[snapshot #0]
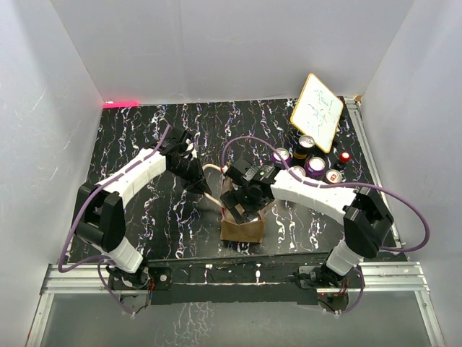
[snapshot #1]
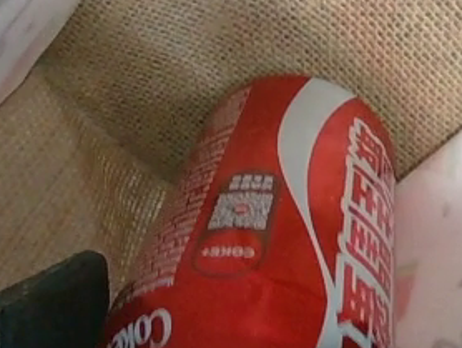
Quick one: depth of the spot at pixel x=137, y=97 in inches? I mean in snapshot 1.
I'd estimate 8.7 in.

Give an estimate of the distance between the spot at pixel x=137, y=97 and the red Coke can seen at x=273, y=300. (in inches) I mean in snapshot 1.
Straight line: 4.4 in.

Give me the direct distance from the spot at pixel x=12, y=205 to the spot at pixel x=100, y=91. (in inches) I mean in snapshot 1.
Looks like 2.1 in.

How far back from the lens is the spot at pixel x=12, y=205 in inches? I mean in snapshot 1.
Roughly 7.3 in.

